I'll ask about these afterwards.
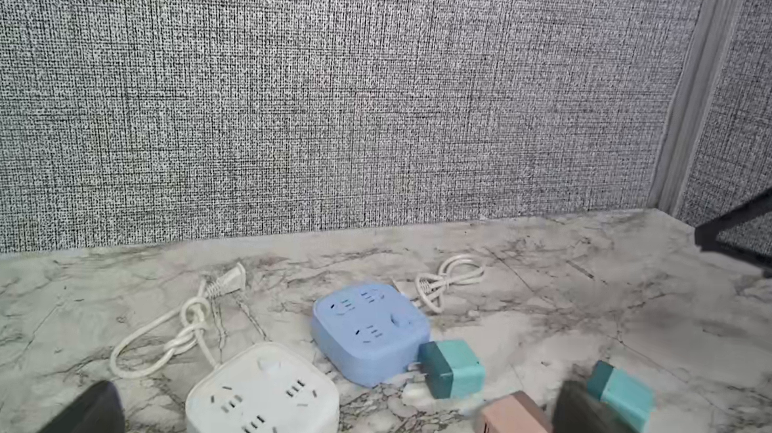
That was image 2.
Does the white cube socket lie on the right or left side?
left
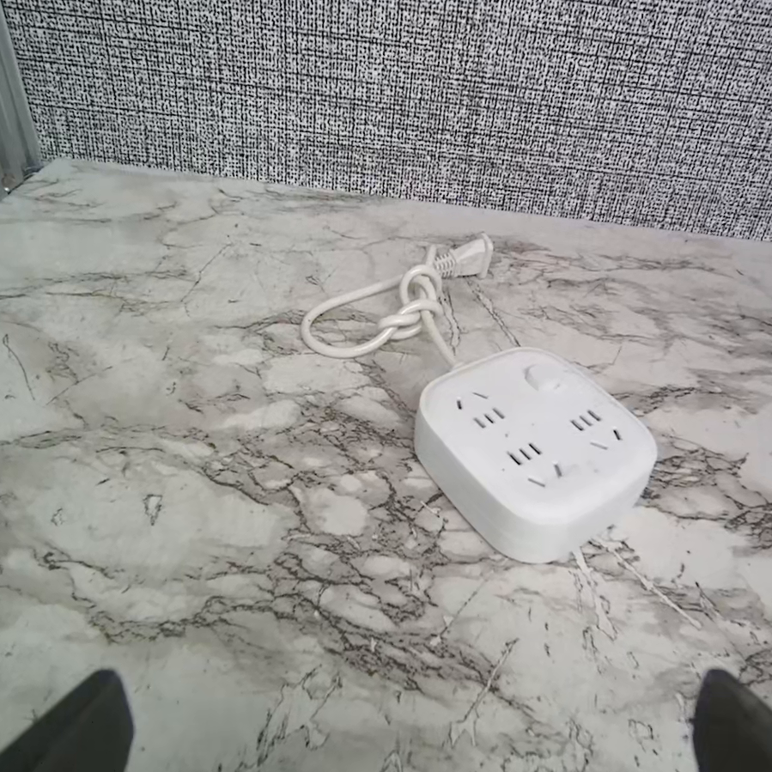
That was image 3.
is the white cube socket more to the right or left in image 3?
right
